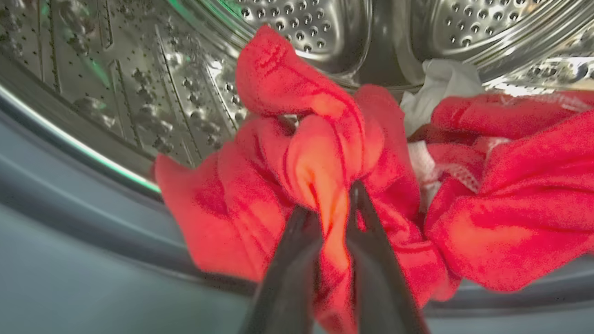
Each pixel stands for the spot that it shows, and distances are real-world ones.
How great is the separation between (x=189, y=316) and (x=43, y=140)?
0.305ft

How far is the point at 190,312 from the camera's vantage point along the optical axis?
0.489ft

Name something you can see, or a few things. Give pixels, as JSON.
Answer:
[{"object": "grey rubber ring", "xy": [30, 267]}, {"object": "clothes", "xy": [533, 184]}]

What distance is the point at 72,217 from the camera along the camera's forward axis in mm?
145

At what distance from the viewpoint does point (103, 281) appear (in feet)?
0.462

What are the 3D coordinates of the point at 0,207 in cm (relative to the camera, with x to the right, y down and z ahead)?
(-10.4, 1.4, 12.7)

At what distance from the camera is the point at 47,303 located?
126mm

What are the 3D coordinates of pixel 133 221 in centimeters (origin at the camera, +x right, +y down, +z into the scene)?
(-7.0, 2.4, 15.6)

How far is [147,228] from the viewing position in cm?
15.7

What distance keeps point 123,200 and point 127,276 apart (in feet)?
0.103

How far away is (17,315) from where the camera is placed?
0.390ft

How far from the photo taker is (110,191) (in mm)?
154

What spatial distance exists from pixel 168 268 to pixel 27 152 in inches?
2.84

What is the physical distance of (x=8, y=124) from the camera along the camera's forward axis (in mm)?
135

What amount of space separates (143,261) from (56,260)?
31mm
